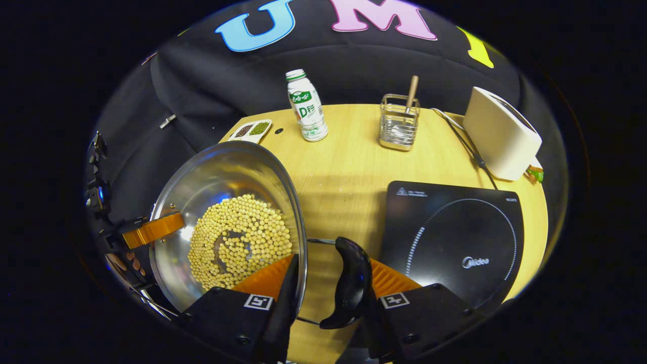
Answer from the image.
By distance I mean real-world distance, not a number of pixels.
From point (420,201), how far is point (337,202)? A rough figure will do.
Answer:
141 millimetres
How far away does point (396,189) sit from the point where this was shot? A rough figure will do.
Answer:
217 millimetres
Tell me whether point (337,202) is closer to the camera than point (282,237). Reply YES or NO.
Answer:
NO
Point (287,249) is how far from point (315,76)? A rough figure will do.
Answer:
666 millimetres
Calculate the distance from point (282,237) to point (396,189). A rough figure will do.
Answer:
168 millimetres
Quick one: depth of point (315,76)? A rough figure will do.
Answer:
508 millimetres
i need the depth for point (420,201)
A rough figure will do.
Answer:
195 millimetres
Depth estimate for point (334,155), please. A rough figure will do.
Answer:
359 millimetres
